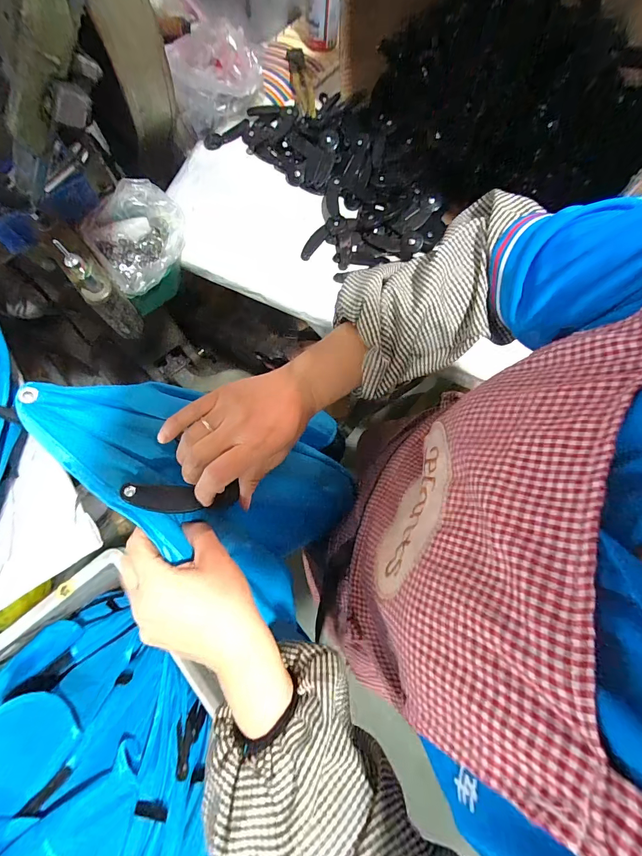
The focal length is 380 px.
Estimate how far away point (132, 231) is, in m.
0.514
